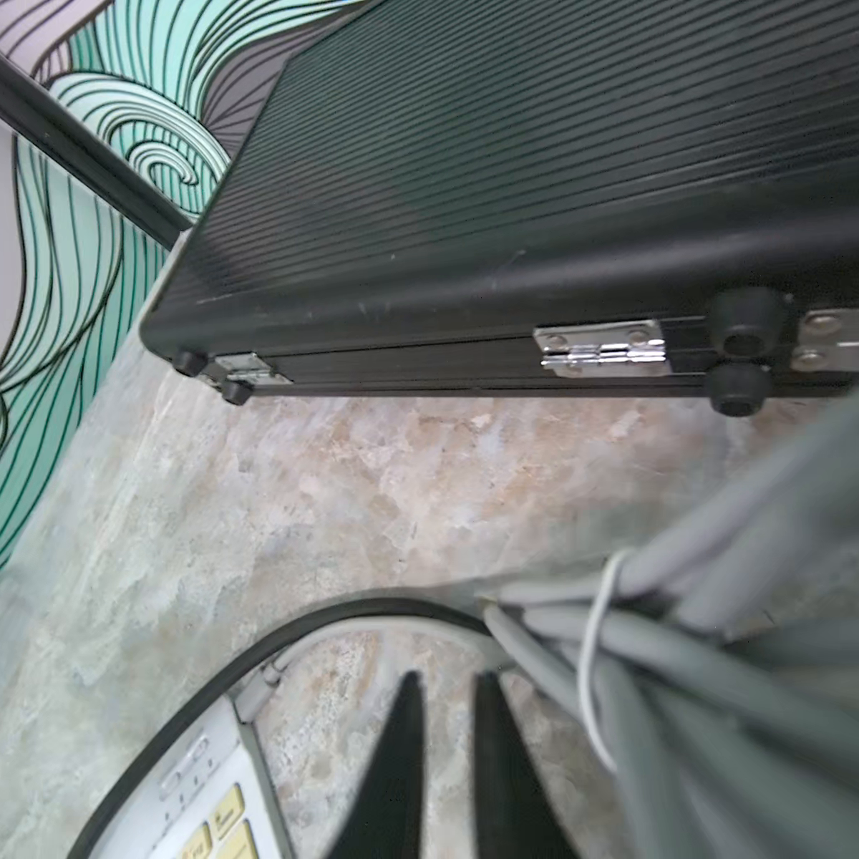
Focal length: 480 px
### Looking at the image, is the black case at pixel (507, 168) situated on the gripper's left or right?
Should be right.

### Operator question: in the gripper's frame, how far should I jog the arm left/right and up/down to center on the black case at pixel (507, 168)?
You'd move 19 mm to the right and 87 mm up.

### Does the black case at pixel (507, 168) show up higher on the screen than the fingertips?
Yes.

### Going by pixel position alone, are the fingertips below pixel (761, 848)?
No.

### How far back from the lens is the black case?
Close to 144 mm.

